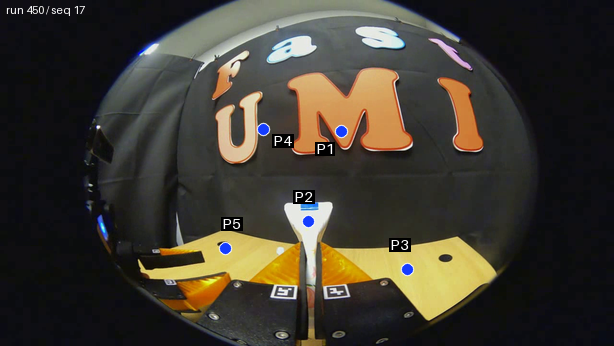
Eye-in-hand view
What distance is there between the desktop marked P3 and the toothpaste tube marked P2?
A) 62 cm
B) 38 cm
B
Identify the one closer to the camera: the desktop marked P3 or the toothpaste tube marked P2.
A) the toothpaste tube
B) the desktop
A
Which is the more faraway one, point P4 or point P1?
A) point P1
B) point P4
B
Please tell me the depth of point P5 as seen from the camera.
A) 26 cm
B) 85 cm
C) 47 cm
C
